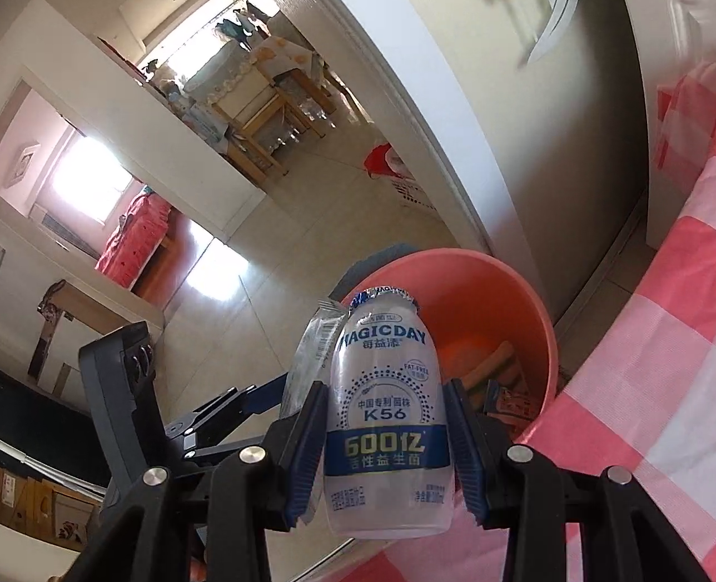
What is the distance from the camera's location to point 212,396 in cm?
135.3

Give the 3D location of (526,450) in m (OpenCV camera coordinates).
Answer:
(0.042, 0.040, 0.071)

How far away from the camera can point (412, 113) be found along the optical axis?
0.251 metres

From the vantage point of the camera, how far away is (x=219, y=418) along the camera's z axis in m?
0.212

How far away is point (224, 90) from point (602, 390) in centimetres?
207.1

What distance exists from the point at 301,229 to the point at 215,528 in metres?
1.570

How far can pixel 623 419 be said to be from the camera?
0.096 meters

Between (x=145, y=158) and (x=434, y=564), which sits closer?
(x=434, y=564)

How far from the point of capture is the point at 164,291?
2.562m

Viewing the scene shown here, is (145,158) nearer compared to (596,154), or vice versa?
(596,154)

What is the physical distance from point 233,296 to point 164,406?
2.561 ft

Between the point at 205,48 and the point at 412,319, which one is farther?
the point at 205,48

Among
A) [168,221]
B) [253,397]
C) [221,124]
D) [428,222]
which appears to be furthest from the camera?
[168,221]

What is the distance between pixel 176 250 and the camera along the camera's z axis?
291.7cm

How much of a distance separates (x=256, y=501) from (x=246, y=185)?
2193 millimetres

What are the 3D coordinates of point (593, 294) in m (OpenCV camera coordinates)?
(0.501, 0.004, 0.600)

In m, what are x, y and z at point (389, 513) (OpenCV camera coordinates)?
(0.008, 0.063, 0.081)

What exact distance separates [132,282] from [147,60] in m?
3.114

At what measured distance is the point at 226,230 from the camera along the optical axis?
2107mm

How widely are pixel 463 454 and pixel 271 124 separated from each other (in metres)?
2.400

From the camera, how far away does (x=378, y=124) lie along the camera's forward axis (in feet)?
1.509

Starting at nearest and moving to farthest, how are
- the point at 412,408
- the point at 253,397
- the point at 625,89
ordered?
the point at 412,408
the point at 253,397
the point at 625,89

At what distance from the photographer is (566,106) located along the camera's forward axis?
1.161 ft
